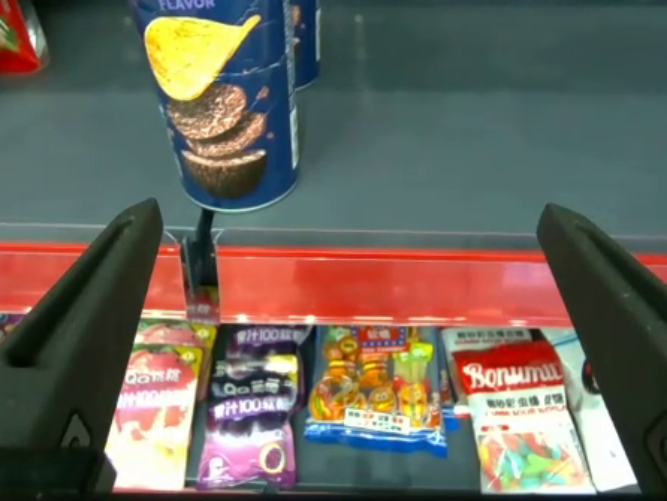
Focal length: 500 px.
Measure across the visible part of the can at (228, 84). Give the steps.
Actual span ≈ 6.0 cm
Edges: (157, 87), (293, 82)
Span in the image = √((293 - 157)² + (87 - 82)²) = 136 px
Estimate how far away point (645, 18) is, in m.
0.422
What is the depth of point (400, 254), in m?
0.240
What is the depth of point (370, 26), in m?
0.417
